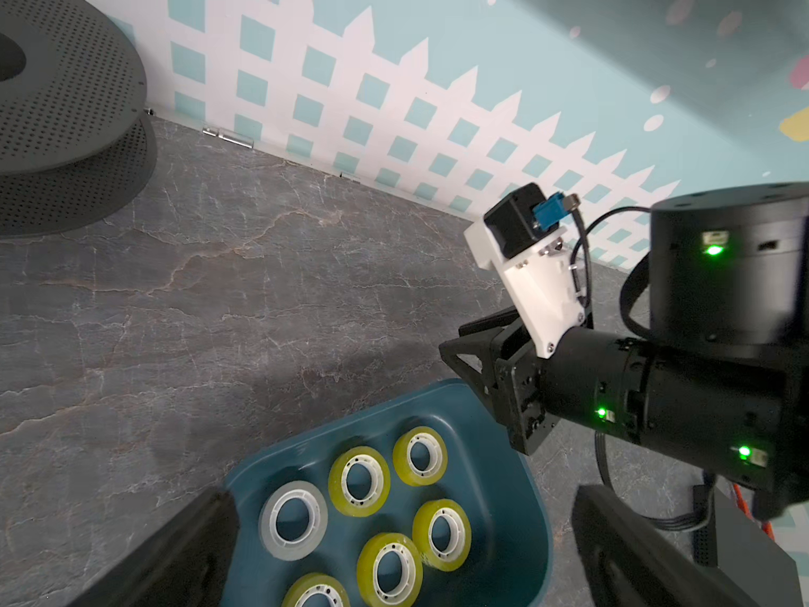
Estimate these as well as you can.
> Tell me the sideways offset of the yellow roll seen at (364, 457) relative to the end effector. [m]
0.028 left
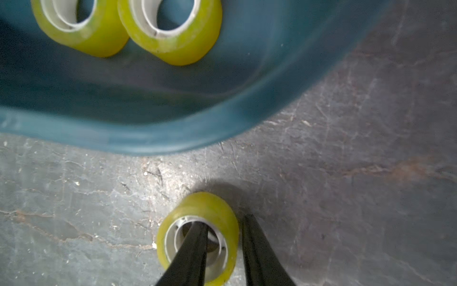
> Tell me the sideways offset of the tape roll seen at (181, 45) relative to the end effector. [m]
0.022 left
